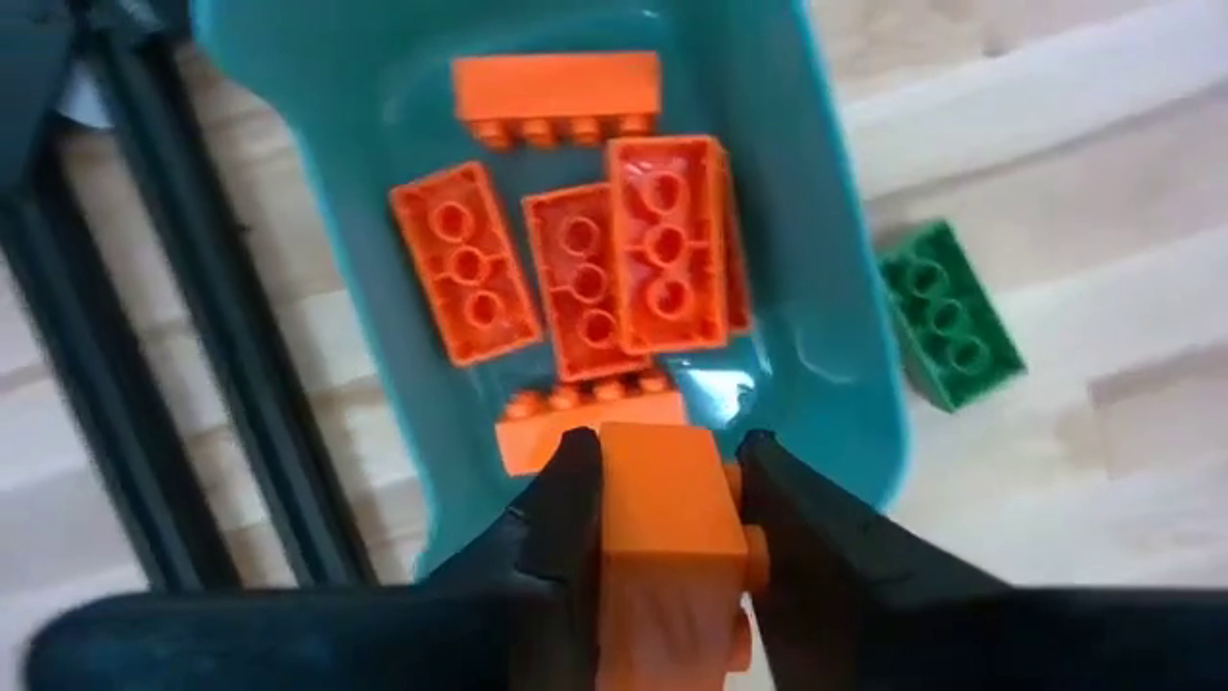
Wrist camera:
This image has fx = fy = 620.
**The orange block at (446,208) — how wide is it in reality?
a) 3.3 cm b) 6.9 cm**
a

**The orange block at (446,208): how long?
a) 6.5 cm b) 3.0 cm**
a

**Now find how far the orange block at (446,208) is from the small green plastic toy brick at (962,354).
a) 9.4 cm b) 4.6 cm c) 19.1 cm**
c

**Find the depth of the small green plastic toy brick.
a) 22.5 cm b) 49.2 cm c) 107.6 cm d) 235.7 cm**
a

